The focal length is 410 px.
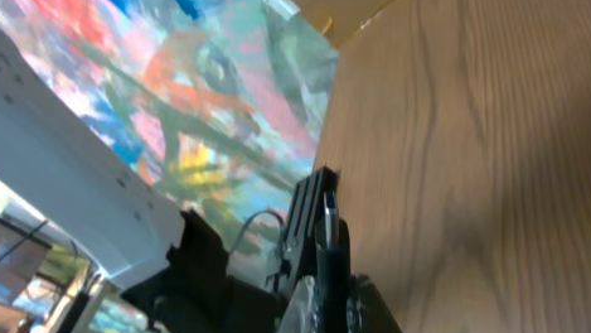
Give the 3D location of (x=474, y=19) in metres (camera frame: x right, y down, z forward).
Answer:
(0.207, -0.169, 0.454)

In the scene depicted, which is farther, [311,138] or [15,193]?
[311,138]

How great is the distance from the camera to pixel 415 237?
1.146 ft

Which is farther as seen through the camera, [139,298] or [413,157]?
[413,157]

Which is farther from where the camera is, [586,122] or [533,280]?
[586,122]

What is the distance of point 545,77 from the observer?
324mm

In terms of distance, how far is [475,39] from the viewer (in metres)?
0.432

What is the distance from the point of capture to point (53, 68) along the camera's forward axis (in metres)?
1.069

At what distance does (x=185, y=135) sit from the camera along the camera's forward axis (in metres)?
1.156

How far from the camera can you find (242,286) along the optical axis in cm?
38.0

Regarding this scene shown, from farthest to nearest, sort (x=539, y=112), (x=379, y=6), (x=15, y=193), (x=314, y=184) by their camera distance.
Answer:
(x=379, y=6) > (x=314, y=184) > (x=539, y=112) > (x=15, y=193)

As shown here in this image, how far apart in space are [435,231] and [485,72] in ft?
0.566

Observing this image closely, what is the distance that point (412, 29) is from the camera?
57.3 centimetres

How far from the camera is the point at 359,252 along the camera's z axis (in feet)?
1.322

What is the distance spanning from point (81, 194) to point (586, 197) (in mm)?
329

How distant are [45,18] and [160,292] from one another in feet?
2.877

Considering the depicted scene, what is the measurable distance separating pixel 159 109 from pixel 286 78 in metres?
0.385

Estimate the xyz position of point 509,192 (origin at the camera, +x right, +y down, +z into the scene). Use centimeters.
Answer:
(15.9, 1.9, 29.3)

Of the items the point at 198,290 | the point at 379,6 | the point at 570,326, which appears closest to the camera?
the point at 570,326

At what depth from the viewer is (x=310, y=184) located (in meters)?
0.531

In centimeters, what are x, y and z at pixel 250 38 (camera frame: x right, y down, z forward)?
(-9.3, -26.6, 85.6)

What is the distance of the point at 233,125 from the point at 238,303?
749 millimetres

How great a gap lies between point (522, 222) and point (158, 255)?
0.268 metres
